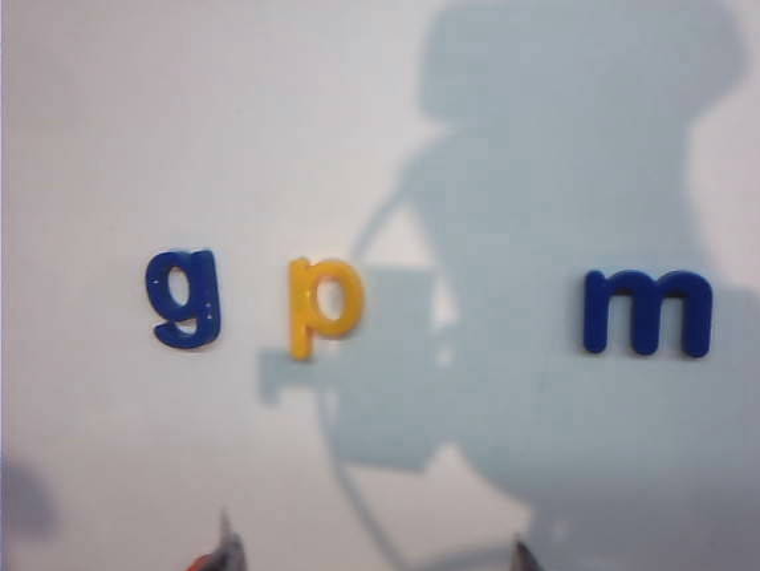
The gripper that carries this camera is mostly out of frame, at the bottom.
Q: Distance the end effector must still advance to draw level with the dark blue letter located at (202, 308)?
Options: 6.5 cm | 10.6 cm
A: 10.6 cm
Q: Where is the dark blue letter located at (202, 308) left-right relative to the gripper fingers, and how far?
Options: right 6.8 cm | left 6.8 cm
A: left 6.8 cm
